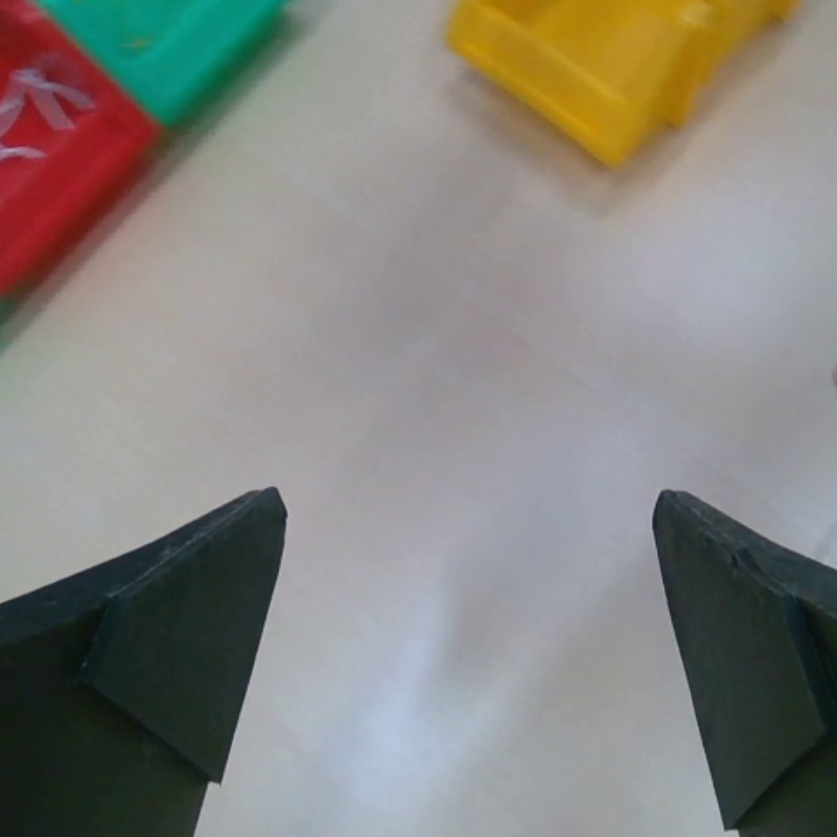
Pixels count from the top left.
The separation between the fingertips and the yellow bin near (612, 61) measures 31.3 cm.
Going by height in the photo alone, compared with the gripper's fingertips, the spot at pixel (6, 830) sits lower.
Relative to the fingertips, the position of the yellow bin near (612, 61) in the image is higher.
